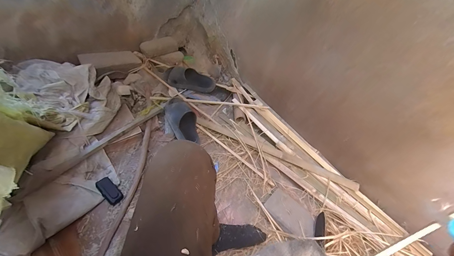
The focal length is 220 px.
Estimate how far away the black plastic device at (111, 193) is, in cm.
80.7
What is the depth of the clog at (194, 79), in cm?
117.4
